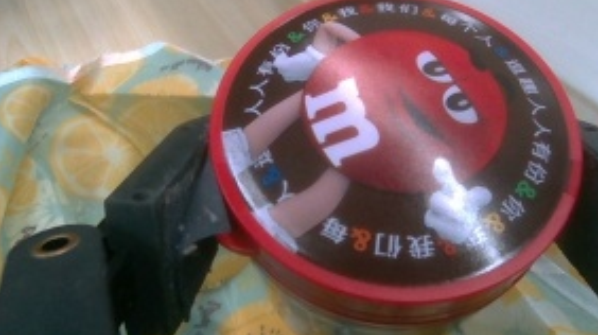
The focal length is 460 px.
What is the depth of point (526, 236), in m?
0.071
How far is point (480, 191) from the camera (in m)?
0.075
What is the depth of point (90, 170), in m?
0.213
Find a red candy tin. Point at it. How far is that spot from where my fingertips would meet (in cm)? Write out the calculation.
Where the fingertips would meet: at (377, 136), depth ≈ 11.2 cm
Red candy tin: at (395, 145), depth ≈ 7.8 cm
Forward = object depth − fingertip depth = 7.8 − 11.2 = -3.4 cm
Right of the fingertips ≈ 0.0 cm
Down from the fingertips ≈ -0.1 cm
Distance = √(forward² + right² + down²) = √((-3.4)² + 0.0² + (-0.1)²) = 3.4 cm
